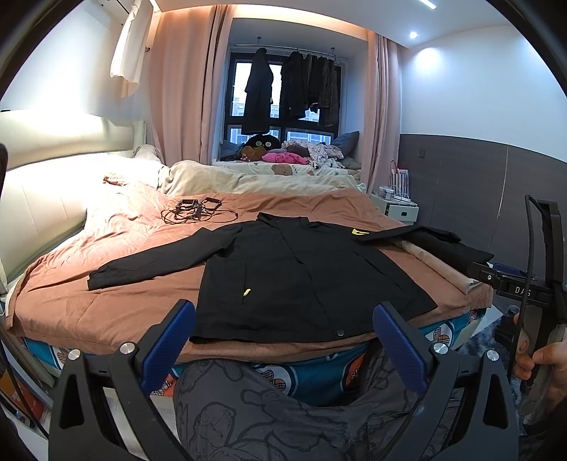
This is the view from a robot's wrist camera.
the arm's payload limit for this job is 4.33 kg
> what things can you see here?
bed, clothes, curtains, window, bedside cabinet, black cable, gripper jaws, a hand
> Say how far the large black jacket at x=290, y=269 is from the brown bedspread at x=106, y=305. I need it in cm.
The direct distance between the large black jacket at x=290, y=269 and the brown bedspread at x=106, y=305 works out to 48.7 centimetres.
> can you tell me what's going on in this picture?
a two-fingered gripper is in front of a bed in a bedroom, where a dark garment is spread out with its sleeves stretched to the sides.
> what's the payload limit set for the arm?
4.33 kg
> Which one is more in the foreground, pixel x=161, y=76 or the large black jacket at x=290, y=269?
Of pixel x=161, y=76 and the large black jacket at x=290, y=269, the lower depth value goes to the large black jacket at x=290, y=269.
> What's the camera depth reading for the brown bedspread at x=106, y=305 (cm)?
The picture puts the brown bedspread at x=106, y=305 at a depth of 36.5 centimetres.
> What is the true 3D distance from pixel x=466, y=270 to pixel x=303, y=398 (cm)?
The actual distance between pixel x=466, y=270 and pixel x=303, y=398 is close to 60.8 centimetres.
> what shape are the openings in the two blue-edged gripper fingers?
they're roughly triangular, narrowing toward the tips.
